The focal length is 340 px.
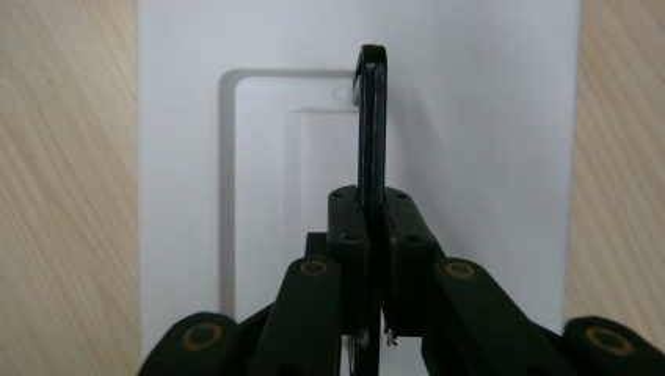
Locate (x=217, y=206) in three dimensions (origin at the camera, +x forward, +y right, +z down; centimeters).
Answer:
(16.1, -5.4, 0.9)

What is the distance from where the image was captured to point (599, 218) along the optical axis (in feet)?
0.550

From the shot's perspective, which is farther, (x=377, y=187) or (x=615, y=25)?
(x=615, y=25)

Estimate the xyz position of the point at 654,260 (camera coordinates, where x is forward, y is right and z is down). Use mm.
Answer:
(170, 162, 37)

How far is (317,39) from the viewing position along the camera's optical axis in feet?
0.516

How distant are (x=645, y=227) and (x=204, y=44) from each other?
23.2cm

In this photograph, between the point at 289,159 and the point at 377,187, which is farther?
the point at 289,159

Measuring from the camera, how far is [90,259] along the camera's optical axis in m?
0.160

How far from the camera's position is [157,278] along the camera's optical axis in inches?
6.38

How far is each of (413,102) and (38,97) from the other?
172mm

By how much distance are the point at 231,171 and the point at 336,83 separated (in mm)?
64

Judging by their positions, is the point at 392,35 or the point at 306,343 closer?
the point at 306,343

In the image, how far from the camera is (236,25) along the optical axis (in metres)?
0.155

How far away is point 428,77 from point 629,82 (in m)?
0.098

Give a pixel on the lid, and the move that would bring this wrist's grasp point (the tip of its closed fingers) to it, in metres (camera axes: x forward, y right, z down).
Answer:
[486, 118], offset (0.050, 0.065, -0.040)

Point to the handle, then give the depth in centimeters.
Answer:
(372,118), 8.7 centimeters

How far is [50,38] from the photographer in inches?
6.02

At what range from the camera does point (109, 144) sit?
157 mm

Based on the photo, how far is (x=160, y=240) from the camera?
0.161 metres
